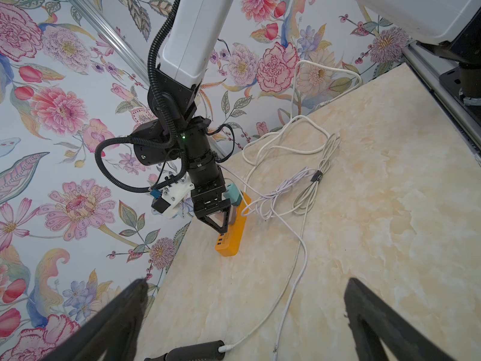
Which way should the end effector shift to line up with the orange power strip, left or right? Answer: left
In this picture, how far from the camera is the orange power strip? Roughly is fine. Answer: ~459 mm
